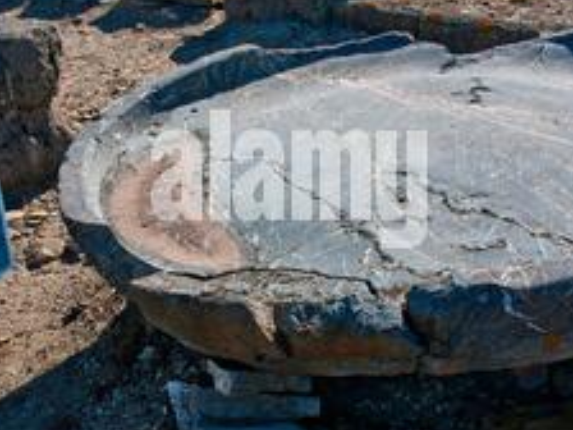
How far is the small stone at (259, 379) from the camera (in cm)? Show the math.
Edges: (207, 371), (312, 390)
Real size ≈ 37.2 cm
Size in the image = sqrt((312 - 207)^2 + (390 - 371)^2) = 107 px
Focal length ≈ 1070 px
Distance from the camera = focal length * real size / size in the image = 1070 * 37.2 / 107 = 372.0 cm
